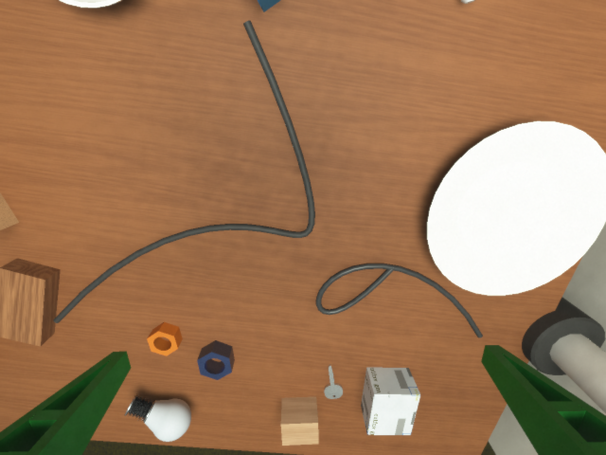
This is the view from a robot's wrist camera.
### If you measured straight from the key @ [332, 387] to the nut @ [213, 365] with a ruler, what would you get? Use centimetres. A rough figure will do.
It comes to 16 centimetres.

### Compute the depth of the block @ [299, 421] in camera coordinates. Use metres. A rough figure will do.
Close to 0.40 metres.

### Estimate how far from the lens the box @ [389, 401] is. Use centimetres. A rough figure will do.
Its depth is about 38 centimetres.

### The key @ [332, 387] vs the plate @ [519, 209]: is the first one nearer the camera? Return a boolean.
False

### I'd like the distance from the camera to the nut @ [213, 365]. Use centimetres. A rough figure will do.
Maybe 39 centimetres.

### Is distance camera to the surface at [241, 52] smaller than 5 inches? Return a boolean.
False

